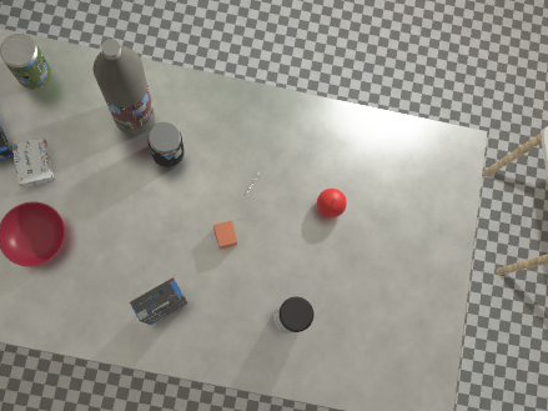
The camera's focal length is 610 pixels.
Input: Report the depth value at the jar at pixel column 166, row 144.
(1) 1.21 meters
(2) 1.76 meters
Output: (1) 1.21 meters
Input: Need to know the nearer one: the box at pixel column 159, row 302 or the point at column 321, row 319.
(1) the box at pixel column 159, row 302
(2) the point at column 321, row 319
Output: (1) the box at pixel column 159, row 302
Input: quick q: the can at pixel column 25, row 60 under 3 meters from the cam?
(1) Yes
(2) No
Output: (1) Yes
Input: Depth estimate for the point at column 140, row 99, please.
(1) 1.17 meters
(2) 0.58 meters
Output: (1) 1.17 meters
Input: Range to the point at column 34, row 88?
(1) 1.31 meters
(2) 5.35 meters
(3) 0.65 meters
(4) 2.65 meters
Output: (1) 1.31 meters
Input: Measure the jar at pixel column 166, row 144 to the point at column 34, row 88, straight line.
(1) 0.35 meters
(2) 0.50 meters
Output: (1) 0.35 meters
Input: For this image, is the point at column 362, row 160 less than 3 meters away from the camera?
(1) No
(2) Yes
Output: (2) Yes
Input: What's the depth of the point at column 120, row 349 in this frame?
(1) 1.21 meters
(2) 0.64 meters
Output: (1) 1.21 meters
